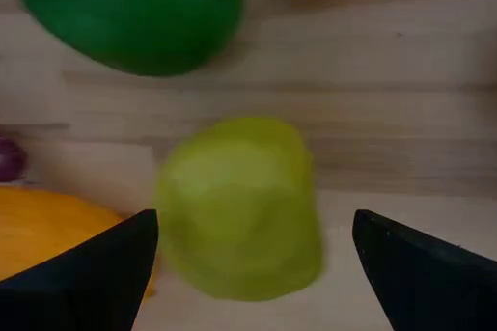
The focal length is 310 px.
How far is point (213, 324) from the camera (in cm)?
19.9
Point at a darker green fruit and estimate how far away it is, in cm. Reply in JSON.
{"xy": [138, 29], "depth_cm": 9.9}
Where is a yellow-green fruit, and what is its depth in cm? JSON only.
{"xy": [239, 206], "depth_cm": 10.8}
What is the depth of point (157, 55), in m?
0.108
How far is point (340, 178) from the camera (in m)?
0.156
